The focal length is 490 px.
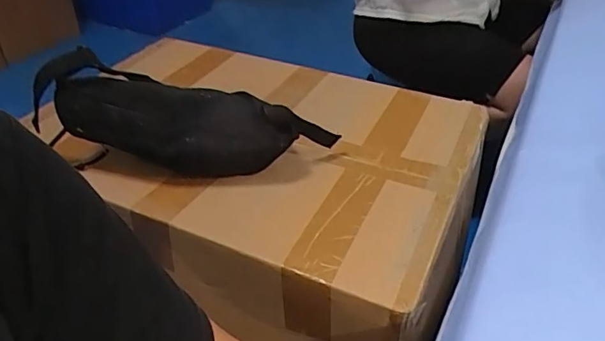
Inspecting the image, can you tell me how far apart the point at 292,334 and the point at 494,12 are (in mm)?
1173

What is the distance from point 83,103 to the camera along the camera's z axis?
58.0cm

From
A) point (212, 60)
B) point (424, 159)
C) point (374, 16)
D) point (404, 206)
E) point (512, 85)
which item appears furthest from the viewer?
point (374, 16)

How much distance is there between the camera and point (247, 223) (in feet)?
1.804

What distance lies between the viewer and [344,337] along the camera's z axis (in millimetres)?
513

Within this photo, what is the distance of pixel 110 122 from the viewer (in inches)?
23.15

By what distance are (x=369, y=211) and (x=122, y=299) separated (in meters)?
0.344

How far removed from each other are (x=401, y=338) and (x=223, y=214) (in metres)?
0.233

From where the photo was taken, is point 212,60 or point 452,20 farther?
point 452,20

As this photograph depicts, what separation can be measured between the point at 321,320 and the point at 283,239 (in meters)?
0.093

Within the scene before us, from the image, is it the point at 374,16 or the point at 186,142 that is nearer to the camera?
the point at 186,142

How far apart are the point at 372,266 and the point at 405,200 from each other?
116 millimetres

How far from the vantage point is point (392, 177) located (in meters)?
0.621

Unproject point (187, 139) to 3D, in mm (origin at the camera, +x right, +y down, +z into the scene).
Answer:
(-133, -36, 573)

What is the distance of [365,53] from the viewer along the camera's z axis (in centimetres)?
150.0

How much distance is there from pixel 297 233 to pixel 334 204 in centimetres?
6.6

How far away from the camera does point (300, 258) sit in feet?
1.657

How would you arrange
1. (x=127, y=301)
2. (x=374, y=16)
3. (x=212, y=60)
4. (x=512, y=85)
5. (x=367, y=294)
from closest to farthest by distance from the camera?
(x=127, y=301), (x=367, y=294), (x=212, y=60), (x=512, y=85), (x=374, y=16)

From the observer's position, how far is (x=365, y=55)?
1.500 metres

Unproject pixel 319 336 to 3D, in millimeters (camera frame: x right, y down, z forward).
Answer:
(18, 179, 534)

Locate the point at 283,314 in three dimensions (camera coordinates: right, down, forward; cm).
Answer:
(-2.2, 16.0, 54.9)

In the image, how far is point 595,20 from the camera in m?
0.878

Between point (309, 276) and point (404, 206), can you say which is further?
point (404, 206)
